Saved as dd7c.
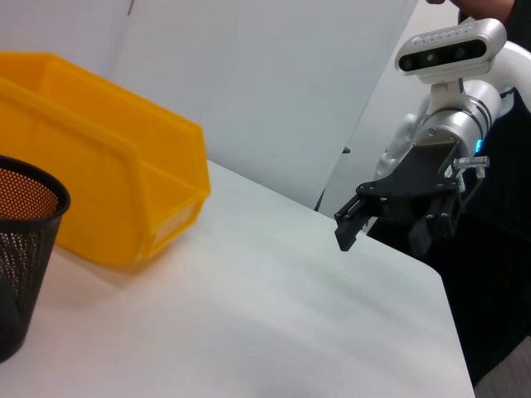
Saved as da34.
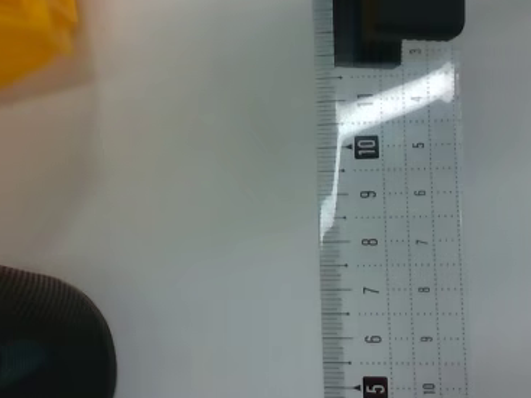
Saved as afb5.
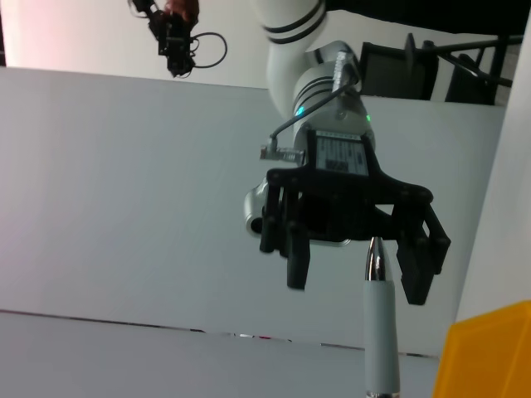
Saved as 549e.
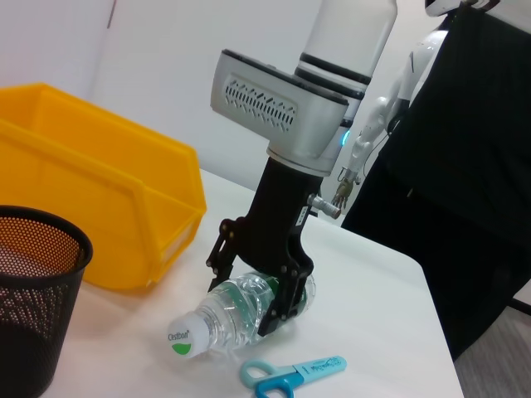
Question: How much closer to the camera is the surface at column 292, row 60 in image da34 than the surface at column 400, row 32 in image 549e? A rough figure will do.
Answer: 79 inches

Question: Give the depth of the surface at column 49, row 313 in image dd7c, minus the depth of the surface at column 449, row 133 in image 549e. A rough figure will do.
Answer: -22 inches

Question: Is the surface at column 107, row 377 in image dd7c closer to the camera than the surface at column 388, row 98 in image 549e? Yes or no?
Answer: Yes

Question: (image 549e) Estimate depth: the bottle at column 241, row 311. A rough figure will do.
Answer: 17 inches

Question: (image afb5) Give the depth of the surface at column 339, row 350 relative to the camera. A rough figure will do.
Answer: 32 inches

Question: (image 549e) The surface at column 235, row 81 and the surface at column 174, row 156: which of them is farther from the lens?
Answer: The surface at column 174, row 156

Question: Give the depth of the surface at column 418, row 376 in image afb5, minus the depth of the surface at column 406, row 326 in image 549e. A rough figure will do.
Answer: 6 inches

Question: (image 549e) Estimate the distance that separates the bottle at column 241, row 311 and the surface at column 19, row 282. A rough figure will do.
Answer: 8 inches

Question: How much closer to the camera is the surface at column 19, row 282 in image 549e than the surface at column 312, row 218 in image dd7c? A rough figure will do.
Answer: 20 inches

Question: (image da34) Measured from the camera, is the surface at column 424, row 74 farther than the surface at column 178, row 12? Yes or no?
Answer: No

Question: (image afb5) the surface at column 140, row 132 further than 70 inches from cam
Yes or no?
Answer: No

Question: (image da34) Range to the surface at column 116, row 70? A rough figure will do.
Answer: 15 inches

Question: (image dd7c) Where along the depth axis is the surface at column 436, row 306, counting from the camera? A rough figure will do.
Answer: 26 inches

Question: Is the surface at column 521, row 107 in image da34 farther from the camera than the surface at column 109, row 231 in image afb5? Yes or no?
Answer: No

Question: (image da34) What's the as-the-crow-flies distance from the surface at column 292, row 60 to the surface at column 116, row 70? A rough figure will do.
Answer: 3 inches

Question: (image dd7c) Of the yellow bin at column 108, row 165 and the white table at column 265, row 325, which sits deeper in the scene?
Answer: The white table

